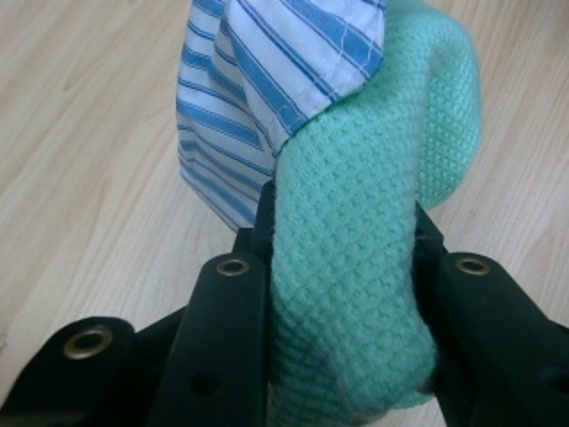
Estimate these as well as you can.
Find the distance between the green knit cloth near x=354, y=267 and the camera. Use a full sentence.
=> The green knit cloth near x=354, y=267 is at a depth of 72 mm.
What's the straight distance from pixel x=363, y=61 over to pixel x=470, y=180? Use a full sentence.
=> As the crow flies, pixel x=363, y=61 to pixel x=470, y=180 is 156 mm.
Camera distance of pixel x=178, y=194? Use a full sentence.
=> The picture puts pixel x=178, y=194 at a depth of 227 mm.
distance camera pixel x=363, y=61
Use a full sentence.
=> The z-distance from the camera to pixel x=363, y=61 is 77 mm.
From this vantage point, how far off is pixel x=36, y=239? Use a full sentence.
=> The distance between the camera and pixel x=36, y=239 comes out to 231 mm.
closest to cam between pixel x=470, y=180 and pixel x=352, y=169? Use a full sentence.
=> Between pixel x=352, y=169 and pixel x=470, y=180, the nearer to the camera turns out to be pixel x=352, y=169.
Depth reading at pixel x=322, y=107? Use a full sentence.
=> Relative to the camera, pixel x=322, y=107 sits at a depth of 79 mm.
